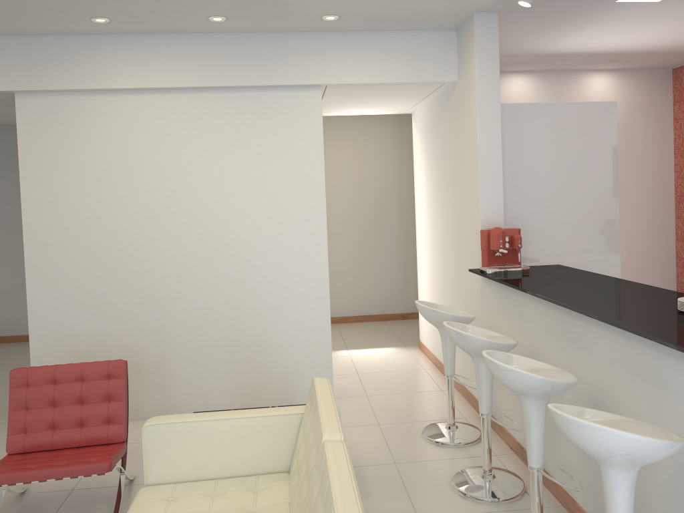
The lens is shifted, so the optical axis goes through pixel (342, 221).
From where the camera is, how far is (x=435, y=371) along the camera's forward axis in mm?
6036

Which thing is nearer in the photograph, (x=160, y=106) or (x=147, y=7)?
(x=147, y=7)

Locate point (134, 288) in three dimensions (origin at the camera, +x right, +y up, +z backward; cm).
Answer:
(-173, -56, -493)

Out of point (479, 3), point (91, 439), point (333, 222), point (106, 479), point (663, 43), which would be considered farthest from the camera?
point (333, 222)

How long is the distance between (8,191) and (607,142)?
24.5ft

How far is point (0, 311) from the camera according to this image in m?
8.14

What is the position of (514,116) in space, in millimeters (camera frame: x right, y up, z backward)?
(1395, 852, -4795)

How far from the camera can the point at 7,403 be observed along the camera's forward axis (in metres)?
5.57

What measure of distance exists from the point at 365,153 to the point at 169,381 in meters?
4.61

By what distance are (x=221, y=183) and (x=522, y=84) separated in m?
3.83

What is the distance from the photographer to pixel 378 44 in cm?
497

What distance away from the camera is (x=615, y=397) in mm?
2788

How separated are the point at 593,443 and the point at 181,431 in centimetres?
188

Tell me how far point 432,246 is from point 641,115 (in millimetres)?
3107

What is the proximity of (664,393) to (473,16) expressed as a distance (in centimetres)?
315

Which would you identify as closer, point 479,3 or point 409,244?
point 479,3

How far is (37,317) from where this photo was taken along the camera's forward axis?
487cm

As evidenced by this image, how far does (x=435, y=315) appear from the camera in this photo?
421 cm

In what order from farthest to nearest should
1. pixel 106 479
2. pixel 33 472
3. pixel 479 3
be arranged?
pixel 479 3
pixel 106 479
pixel 33 472

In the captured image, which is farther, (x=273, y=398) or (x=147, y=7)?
(x=273, y=398)

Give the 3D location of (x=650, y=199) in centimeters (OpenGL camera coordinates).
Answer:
(366, 26, -702)

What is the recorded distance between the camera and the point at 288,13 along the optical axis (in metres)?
4.40

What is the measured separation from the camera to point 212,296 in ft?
16.4
